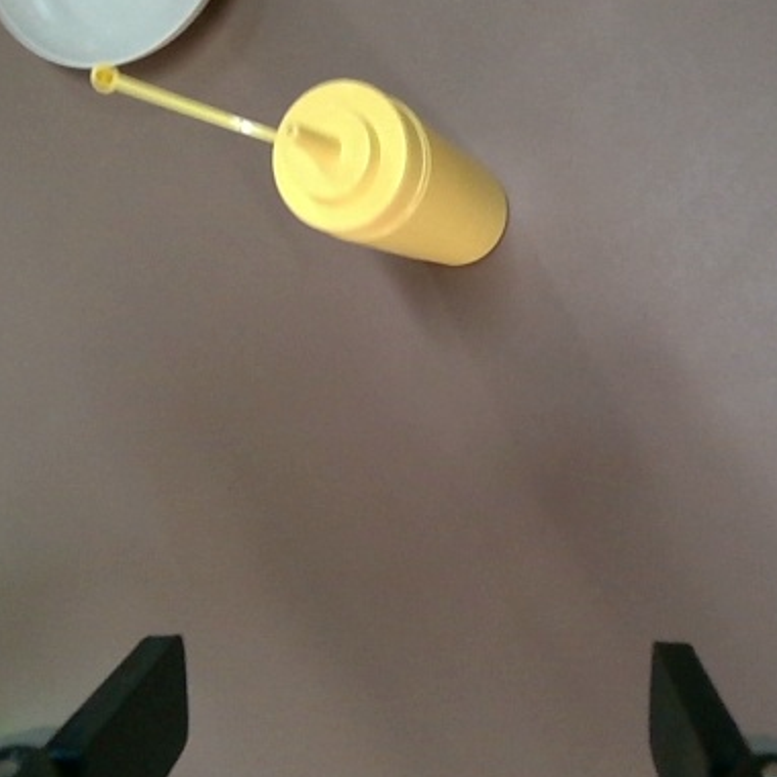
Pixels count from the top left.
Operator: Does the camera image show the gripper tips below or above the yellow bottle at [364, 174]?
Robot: below
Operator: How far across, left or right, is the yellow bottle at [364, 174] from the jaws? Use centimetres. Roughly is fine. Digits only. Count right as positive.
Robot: -3
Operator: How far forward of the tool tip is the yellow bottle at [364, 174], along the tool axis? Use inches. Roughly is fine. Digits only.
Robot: 7
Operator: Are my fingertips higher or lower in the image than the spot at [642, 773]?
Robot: higher
